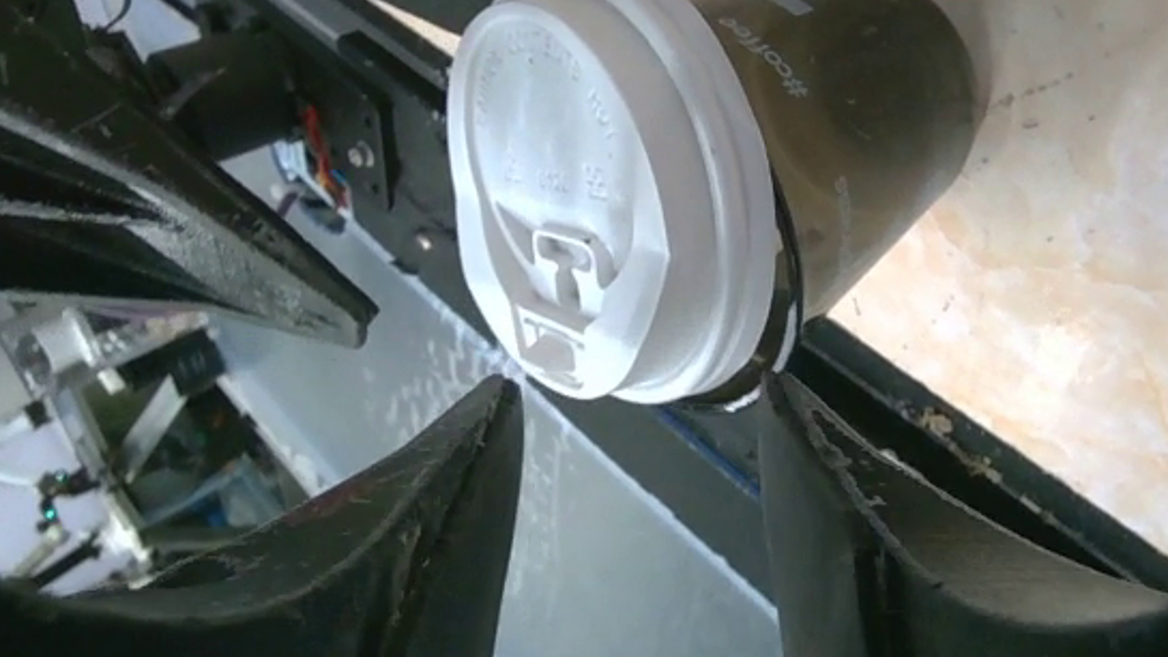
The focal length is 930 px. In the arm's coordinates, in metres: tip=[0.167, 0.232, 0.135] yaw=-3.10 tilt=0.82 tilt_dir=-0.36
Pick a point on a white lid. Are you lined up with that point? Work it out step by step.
White lid: pixel (615, 213)
Spot straight below the gripper: (720, 336)
Offset right in the image ≈ -0.016 m
Offset up in the image ≈ 0.022 m
Image right, in the arm's axes = (cos(yaw), sin(yaw)) = (cos(-3.10), sin(-3.10)) = (-0.999, -0.042)
Image up, in the arm's axes = (-sin(yaw), cos(yaw)) = (0.042, -0.999)
Move = offset right * image right + offset up * image up = -0.016 * (-0.999, -0.042) + 0.022 * (0.042, -0.999) = (0.017, -0.021) m
Target = tip + move = (0.167, 0.232) + (0.017, -0.021) = (0.184, 0.211) m
Length of the move = sqrt(0.017^2 + (-0.021)^2) = 0.027 m
Lined up (within 0.02 m)? 0.027 >= 0.02, so no
